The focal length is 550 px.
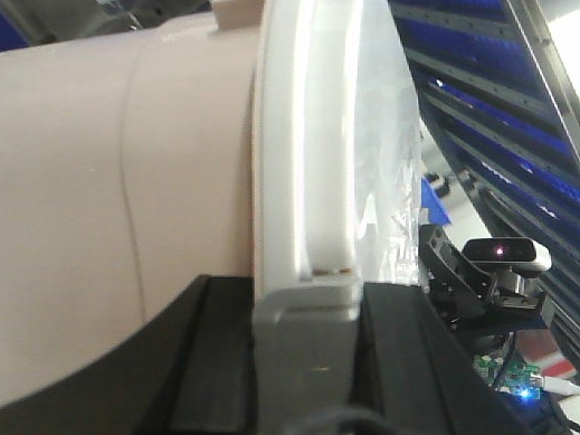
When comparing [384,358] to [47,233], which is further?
[47,233]

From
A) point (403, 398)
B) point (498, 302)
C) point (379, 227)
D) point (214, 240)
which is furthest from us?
point (498, 302)

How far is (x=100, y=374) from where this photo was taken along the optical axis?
3.02 inches

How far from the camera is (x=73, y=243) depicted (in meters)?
0.142

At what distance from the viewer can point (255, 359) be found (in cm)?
9.4

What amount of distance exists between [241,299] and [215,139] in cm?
3.7

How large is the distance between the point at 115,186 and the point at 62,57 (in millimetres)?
46

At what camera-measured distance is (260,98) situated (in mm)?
102

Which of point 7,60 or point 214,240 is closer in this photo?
point 214,240

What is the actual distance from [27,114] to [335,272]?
0.102 meters

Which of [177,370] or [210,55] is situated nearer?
[177,370]

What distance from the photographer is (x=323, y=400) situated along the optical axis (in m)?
0.100

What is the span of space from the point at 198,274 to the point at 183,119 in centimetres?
3.9

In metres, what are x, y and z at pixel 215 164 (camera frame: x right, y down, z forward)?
(-0.016, -0.011, 0.119)

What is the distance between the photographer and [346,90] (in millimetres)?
106

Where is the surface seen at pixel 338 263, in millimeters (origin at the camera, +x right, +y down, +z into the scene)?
(9, 8, 99)

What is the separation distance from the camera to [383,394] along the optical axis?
0.078 metres

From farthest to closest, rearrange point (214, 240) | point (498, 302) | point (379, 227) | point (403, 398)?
1. point (498, 302)
2. point (379, 227)
3. point (214, 240)
4. point (403, 398)

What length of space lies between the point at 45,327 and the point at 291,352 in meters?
0.080

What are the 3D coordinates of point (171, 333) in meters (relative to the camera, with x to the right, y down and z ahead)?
(-0.020, 0.019, 0.093)

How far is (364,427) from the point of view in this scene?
3.11 inches

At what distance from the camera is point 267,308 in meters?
0.094

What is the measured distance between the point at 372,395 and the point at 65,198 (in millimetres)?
99
